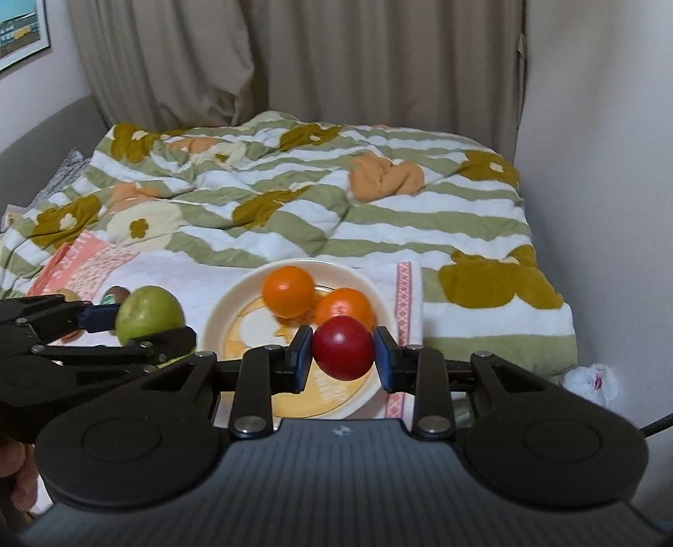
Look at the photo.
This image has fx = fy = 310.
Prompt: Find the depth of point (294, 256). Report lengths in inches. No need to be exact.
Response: Its depth is about 26in.

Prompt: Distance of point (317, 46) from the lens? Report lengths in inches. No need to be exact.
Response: 43in or so.

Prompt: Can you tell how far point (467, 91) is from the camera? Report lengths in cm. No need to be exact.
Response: 113cm, roughly.

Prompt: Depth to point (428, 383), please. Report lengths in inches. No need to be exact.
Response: It's roughly 3in from the lens.

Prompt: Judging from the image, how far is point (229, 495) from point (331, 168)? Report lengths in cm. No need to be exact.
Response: Around 93cm.

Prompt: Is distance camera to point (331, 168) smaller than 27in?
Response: no

